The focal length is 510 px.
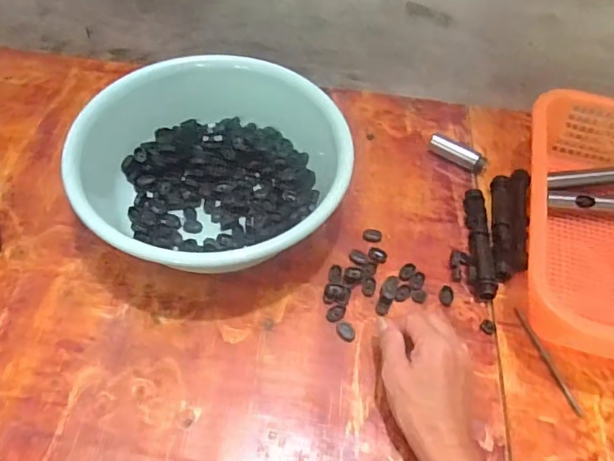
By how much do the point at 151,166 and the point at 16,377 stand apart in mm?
271

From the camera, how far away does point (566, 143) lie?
685mm

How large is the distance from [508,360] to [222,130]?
1.400ft

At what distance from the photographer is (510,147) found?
0.705 meters

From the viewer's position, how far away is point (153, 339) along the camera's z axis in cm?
50.8

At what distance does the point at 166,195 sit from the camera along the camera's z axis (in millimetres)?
598

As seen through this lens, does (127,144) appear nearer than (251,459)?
No

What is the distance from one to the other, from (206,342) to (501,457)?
296mm

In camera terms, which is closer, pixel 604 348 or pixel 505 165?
pixel 604 348

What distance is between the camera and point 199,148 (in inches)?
24.96

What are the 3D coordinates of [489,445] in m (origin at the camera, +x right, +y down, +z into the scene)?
(0.168, 0.198, 0.481)

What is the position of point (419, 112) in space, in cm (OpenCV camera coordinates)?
(15.8, -16.8, 72.9)

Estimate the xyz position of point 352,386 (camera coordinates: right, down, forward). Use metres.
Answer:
(0.044, 0.151, 0.500)

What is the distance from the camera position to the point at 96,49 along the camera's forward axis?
74.3 centimetres

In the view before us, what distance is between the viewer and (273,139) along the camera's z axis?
65.6 centimetres

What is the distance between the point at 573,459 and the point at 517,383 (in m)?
0.077

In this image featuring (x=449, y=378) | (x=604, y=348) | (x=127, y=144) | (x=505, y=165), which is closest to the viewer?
(x=449, y=378)

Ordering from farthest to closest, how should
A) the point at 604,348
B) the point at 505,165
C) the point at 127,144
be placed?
the point at 505,165, the point at 127,144, the point at 604,348

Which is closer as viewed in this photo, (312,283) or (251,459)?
(251,459)

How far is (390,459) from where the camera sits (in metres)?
0.463

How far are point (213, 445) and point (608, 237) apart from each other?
20.19 inches

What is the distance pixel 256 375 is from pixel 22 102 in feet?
1.713

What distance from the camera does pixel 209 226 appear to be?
1.925 ft
